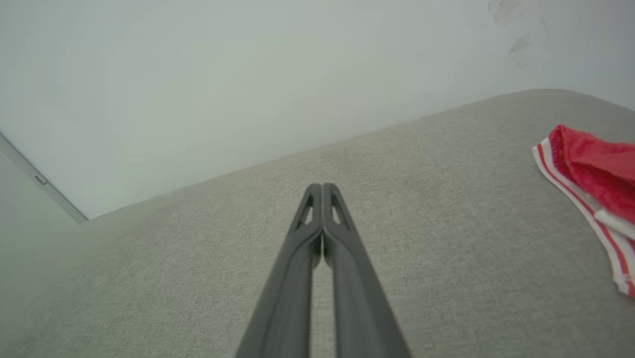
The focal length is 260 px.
Q: In this image, is pixel (392, 84) over 20 cm away from the camera?
A: yes
Q: Between pixel (392, 84) and pixel (444, 138), what's the distance, in cm?
A: 29.4 cm
Q: Find out if pixel (567, 241) is farther than 9 cm from the camera
A: yes
